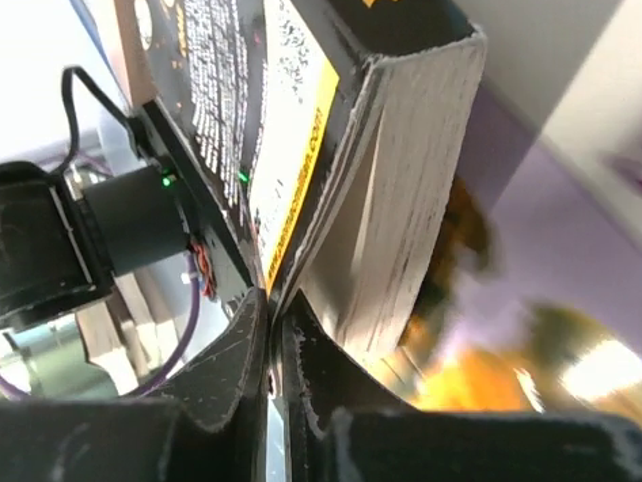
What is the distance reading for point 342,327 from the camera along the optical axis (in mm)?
138

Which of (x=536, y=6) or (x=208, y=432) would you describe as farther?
(x=536, y=6)

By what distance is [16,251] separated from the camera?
0.891ft

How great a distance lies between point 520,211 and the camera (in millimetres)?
109

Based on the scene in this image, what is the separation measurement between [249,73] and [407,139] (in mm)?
54

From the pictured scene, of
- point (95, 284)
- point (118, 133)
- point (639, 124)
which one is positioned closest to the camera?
point (639, 124)

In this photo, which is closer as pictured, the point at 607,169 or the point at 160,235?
the point at 607,169

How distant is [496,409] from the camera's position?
14.2 cm

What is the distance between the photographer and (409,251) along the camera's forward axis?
122 millimetres

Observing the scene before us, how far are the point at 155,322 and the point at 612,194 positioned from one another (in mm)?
635

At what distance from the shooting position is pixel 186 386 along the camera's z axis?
0.263ft

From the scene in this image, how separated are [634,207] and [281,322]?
2.75 inches

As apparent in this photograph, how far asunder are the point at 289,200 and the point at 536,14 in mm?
61

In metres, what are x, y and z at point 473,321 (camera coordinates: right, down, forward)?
(0.038, 0.020, 0.137)

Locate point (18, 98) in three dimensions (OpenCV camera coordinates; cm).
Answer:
(-34.2, -16.1, 57.4)

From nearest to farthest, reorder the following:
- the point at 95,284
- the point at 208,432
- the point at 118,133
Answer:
1. the point at 208,432
2. the point at 95,284
3. the point at 118,133

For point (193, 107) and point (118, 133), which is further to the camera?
point (118, 133)

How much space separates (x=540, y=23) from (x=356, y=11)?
0.03 m

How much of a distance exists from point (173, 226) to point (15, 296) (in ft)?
0.32

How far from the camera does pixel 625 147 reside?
0.09 m

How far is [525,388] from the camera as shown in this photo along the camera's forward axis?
12.9 cm

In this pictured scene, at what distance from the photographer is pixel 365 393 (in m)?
0.08

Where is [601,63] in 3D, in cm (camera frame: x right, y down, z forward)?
(4.3, -2.7, 8.3)
